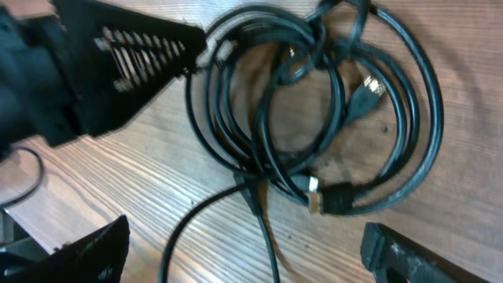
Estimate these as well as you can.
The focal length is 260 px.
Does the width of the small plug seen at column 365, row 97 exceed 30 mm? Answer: No.
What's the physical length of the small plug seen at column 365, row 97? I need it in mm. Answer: Around 36 mm, longest side.
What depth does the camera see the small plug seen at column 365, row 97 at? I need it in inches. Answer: Depth: 6.7 in.
